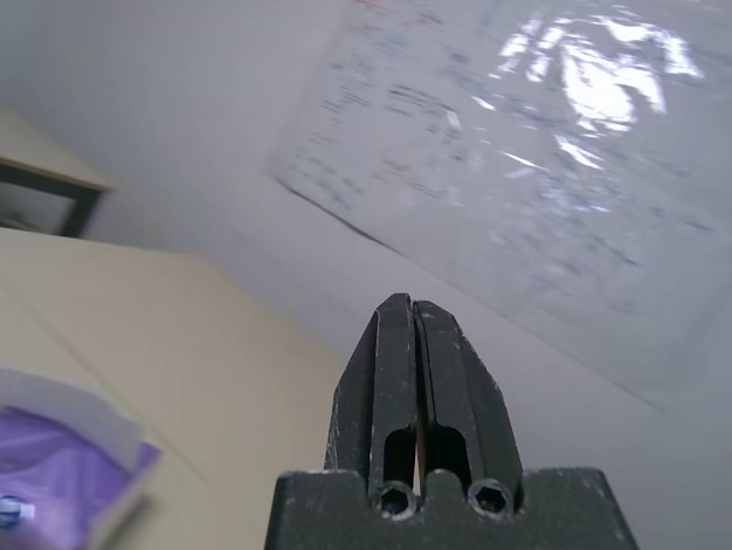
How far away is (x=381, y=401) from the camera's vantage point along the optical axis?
0.084 metres

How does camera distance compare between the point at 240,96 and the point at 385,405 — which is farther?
the point at 240,96

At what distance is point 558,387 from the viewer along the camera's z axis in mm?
1288

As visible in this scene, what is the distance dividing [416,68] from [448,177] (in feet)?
1.207

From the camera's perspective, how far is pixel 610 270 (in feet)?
4.106

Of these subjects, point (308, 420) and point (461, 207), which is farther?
point (461, 207)

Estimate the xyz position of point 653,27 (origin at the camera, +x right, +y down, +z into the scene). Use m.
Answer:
(0.777, -0.669, 1.233)

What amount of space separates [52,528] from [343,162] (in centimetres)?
134.8

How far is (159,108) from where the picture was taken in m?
1.802

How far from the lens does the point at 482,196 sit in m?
1.369

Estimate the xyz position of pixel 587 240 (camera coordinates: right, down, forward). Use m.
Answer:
(0.617, -0.096, 1.273)

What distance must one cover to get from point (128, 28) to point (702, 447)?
2.467m

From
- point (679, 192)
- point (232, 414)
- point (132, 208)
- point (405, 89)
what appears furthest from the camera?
point (132, 208)

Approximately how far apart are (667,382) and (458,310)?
1.876ft

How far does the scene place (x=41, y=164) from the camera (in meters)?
1.186

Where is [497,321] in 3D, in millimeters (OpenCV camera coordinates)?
(387, 135, 1348)

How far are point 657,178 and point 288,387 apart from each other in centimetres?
110.4

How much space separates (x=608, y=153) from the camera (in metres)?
1.260

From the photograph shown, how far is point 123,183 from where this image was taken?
6.102 feet

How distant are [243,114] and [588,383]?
143.9cm

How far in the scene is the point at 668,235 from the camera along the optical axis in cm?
120.9

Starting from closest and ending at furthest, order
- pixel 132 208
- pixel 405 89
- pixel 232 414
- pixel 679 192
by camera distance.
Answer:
pixel 232 414 < pixel 679 192 < pixel 405 89 < pixel 132 208

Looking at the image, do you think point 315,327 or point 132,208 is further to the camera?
point 132,208
